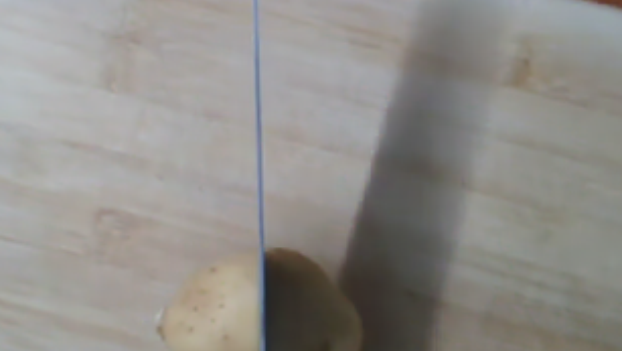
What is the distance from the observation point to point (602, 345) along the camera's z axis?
32.2 centimetres

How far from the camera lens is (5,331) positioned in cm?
31.6

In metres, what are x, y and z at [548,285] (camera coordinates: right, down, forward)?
(0.082, 0.038, 0.323)

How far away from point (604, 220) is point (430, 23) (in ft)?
0.303

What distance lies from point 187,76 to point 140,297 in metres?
0.080

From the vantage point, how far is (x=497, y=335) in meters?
0.321

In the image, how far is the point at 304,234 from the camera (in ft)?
1.058

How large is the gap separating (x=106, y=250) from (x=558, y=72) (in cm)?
17.3

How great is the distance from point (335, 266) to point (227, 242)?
0.039 metres

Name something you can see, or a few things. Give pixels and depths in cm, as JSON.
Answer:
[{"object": "cutting board", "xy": [92, 224], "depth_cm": 32.1}]

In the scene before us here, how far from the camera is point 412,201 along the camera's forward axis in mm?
325

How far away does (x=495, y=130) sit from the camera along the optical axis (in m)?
0.328

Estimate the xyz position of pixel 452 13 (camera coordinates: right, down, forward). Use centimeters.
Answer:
(5.2, -5.9, 33.2)

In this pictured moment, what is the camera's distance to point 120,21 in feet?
1.077

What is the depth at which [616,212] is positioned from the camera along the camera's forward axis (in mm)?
326
